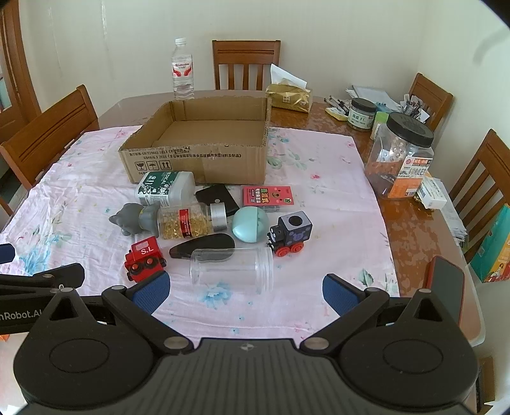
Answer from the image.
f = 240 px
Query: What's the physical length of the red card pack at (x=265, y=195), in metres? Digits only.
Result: 0.079
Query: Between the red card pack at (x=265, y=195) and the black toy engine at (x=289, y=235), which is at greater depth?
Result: red card pack
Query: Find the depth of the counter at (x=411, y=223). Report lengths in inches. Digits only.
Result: 13.6
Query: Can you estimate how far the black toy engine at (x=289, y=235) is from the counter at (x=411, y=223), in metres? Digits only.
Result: 0.246
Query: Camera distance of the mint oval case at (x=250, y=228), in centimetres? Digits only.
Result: 31.2
